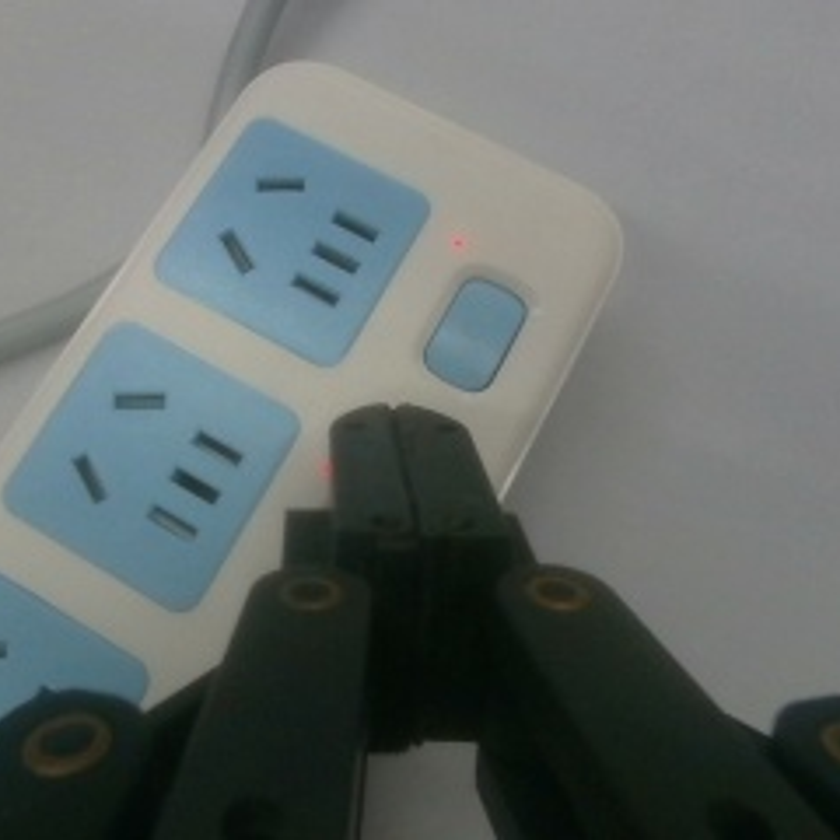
power strip pixel	(106, 344)
